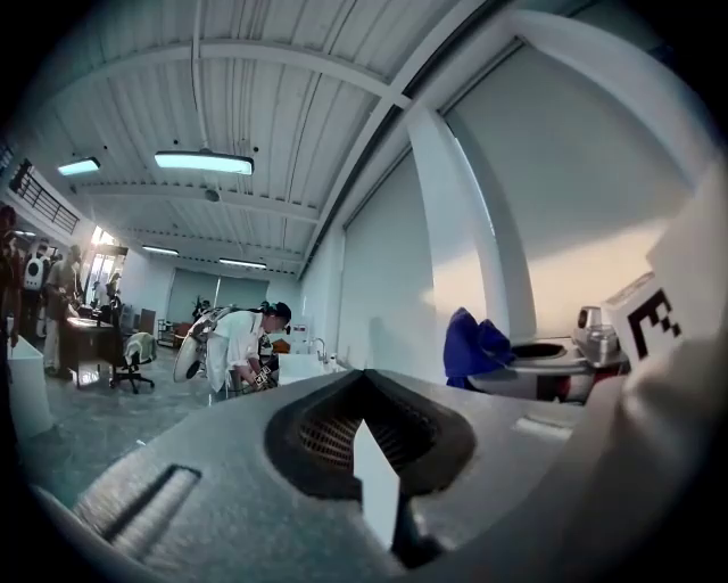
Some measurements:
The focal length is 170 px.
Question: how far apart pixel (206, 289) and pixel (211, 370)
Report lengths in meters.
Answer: About 3.625 m.

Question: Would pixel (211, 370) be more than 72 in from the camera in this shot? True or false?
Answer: False.

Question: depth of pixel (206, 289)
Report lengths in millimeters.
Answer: About 3235 mm.

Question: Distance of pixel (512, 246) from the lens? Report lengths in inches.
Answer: About 19.5 in.

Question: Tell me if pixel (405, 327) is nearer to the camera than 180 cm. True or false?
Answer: True.

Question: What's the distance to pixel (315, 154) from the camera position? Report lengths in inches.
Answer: About 58.1 in.

